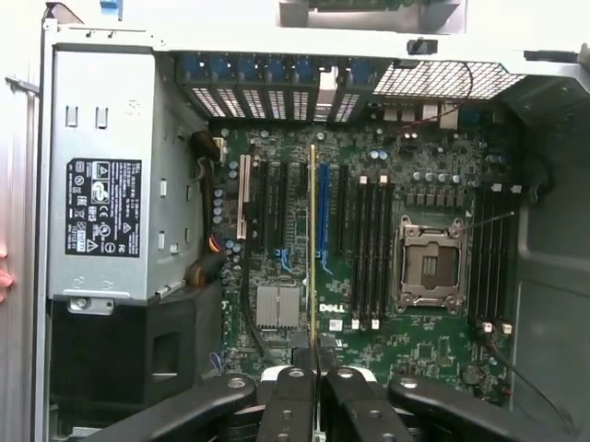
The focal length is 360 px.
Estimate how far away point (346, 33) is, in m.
0.229
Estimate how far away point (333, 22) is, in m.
0.390
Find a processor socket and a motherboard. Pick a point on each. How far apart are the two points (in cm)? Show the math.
Processor socket: pixel (433, 253), depth ≈ 37.9 cm
Motherboard: pixel (404, 249), depth ≈ 37.8 cm
Gap in the image plane ≈ 3.2 cm
Depth gap = 37.9 - 37.8 = 0.1 cm
Straight-line distance = √(gap in the image plane² + depth gap²) = √(3.2² + 0.1²) = 3.2 cm
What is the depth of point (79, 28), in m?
0.234
